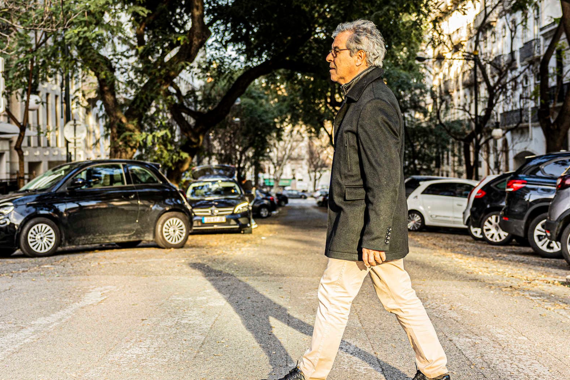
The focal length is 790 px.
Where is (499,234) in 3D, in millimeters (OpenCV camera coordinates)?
(4602, 954, 17075)

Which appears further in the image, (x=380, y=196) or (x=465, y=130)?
(x=465, y=130)

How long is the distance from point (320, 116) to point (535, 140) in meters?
11.5

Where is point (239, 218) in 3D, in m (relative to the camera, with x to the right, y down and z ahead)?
(-1.11, 0.70, 19.39)

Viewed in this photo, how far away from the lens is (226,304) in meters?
7.91

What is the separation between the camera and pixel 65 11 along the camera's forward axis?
16449mm

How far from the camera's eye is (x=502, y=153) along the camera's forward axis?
4673 cm

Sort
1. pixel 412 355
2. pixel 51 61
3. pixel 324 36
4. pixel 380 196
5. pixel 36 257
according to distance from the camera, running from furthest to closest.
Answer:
pixel 324 36 > pixel 51 61 > pixel 36 257 > pixel 412 355 > pixel 380 196

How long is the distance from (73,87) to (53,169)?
1124 inches

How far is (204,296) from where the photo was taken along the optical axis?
27.7 ft

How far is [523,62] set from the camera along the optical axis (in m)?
42.5

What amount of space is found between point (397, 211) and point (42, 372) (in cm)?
254

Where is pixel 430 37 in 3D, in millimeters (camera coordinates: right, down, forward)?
(5552, -5798, 30102)

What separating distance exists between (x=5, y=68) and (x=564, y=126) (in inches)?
592

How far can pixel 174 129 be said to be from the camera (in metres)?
24.3

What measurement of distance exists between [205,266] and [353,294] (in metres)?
7.10

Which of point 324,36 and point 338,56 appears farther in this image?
point 324,36

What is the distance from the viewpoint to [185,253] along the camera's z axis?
45.1 feet

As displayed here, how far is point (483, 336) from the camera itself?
644cm

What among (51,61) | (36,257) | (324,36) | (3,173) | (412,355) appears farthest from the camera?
(3,173)

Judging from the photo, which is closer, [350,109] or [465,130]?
[350,109]

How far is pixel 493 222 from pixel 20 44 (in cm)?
1190

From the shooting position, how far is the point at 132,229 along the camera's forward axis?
558 inches
